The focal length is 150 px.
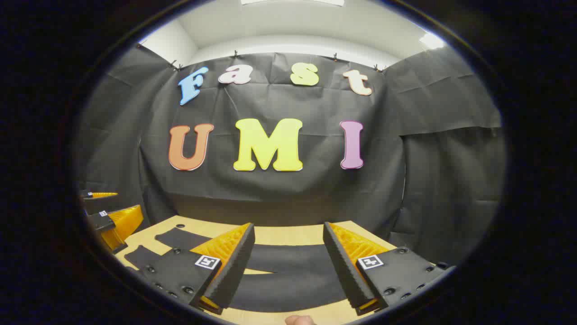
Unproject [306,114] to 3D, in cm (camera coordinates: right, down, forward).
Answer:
(10.1, -34.3, 80.0)

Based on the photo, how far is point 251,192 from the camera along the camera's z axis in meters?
0.732

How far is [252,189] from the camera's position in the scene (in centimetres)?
72.8

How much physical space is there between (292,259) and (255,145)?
621 millimetres

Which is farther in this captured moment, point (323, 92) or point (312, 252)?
point (323, 92)

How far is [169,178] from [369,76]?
5.829 feet

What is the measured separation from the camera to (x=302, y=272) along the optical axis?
1.071 ft

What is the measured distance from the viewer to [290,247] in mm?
511

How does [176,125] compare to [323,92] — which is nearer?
[176,125]

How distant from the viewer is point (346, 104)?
0.860m

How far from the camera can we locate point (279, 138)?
0.754m

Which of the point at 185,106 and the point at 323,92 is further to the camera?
the point at 323,92

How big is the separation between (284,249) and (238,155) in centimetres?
56.0

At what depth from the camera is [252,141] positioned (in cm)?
73.6

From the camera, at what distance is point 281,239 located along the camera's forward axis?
595mm

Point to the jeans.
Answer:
(288, 271)

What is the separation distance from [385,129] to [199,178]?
4.238ft

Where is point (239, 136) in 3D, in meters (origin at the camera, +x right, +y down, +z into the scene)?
(-0.271, -0.180, 0.738)
